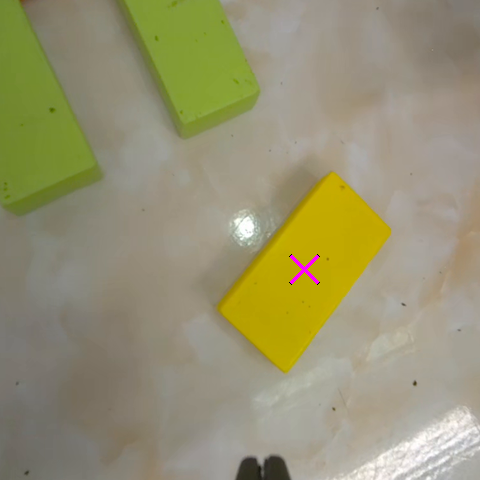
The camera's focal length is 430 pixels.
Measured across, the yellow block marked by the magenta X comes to 3.1 centimeters.
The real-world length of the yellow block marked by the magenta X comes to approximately 5.9 centimeters.
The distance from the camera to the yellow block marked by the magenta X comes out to 14.2 centimeters.
